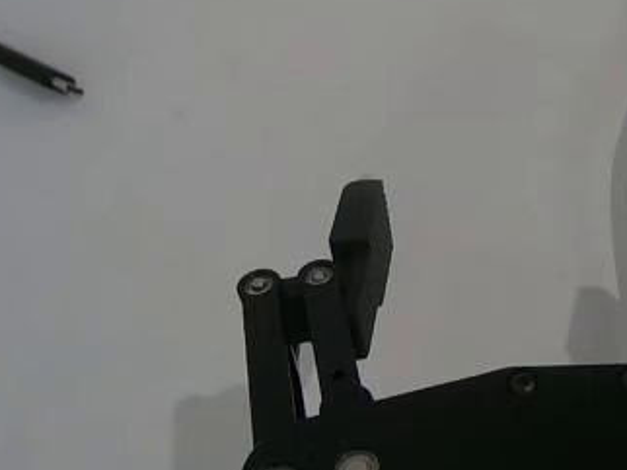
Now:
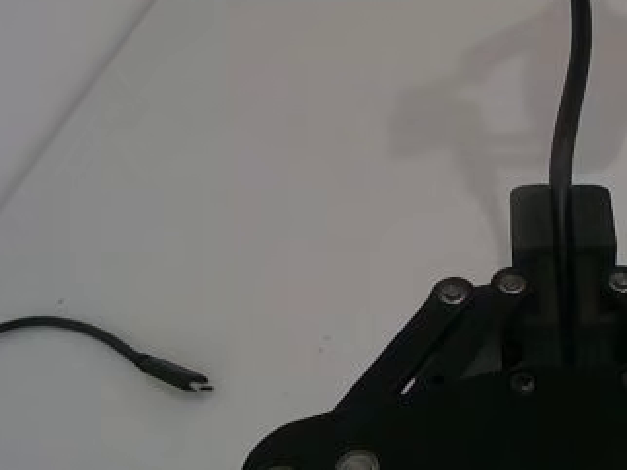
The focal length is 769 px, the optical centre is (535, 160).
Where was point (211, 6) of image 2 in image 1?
out of view
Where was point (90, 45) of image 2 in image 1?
out of view
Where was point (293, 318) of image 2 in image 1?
[205, 32]
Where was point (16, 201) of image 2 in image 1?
out of view
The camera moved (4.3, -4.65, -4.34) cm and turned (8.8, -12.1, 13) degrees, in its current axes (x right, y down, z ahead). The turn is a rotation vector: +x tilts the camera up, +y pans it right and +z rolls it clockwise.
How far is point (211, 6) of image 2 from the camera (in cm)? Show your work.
Same point in image 1: out of view, so can't triangulate
Depth by eye ≈ 45.4 cm
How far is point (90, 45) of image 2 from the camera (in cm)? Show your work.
Same point in image 1: out of view, so can't triangulate
Depth by eye ≈ 47.5 cm
